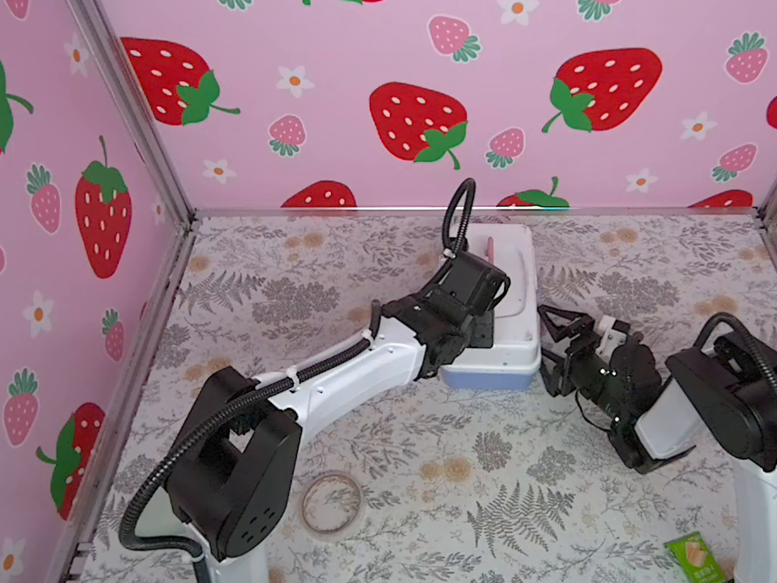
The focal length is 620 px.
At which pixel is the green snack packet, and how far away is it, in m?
(703, 574), 0.801 m
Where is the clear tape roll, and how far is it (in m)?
(329, 501), 0.882 m
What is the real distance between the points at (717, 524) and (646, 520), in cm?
9.8
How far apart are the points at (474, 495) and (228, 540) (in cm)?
47.4
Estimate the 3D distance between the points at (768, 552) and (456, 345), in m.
0.377
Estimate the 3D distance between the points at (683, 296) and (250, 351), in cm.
76.9
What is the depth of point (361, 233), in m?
1.211
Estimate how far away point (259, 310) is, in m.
1.091
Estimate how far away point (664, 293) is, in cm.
111.6
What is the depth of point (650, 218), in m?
1.239
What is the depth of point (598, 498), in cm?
88.6
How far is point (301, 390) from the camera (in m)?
0.518
